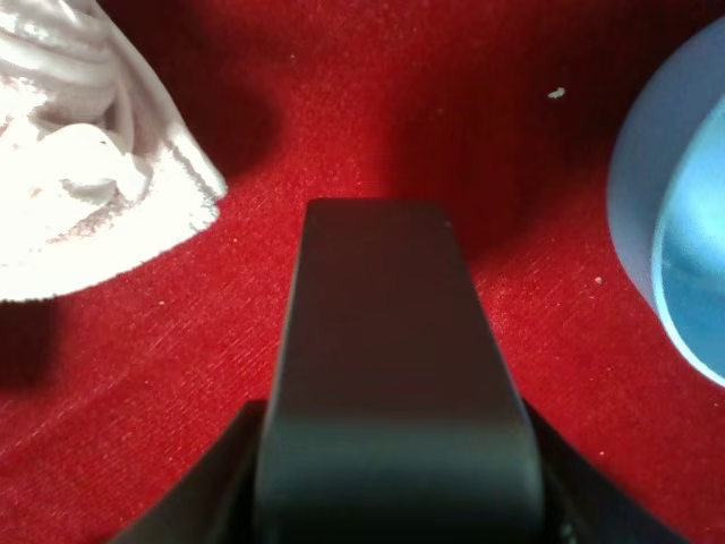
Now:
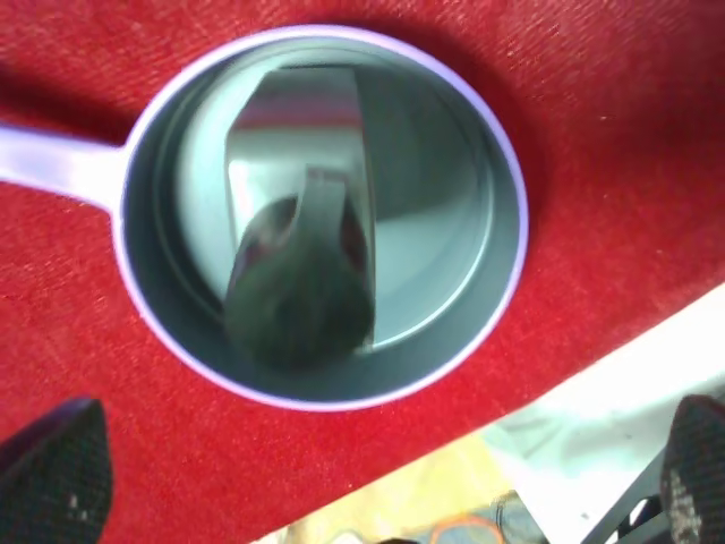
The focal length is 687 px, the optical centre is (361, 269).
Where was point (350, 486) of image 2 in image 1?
out of view
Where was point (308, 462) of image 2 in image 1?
out of view
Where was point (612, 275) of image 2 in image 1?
out of view
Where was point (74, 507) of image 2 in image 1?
on the gripper
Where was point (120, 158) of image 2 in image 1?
out of view
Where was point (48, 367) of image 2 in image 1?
out of view
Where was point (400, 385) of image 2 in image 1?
out of view
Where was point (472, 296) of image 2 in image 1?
out of view
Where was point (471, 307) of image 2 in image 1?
out of view
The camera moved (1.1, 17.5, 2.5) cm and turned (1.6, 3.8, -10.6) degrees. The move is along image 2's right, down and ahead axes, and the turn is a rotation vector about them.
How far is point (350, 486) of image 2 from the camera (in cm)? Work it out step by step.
Match in image 1: out of view, so can't triangulate
Depth ≈ 34.0 cm
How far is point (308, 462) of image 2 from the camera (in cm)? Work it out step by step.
Match in image 1: out of view, so can't triangulate
Depth ≈ 33.4 cm
